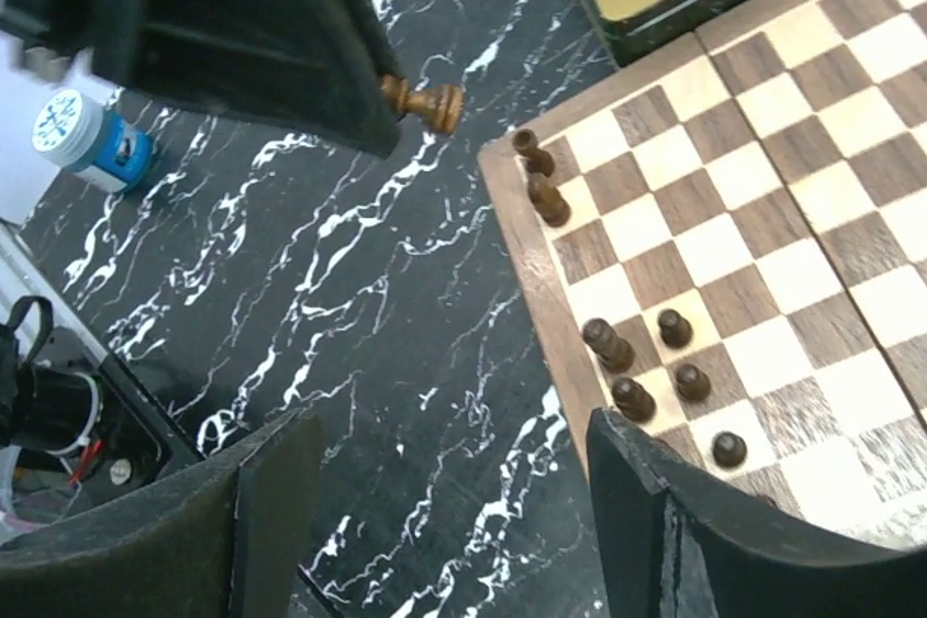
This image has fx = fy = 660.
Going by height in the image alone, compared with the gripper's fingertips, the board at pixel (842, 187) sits higher.
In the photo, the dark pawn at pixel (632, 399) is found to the right of the gripper.
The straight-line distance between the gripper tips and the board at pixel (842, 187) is 10.2 inches.
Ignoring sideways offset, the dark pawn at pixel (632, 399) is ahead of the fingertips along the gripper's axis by 3.4 inches.
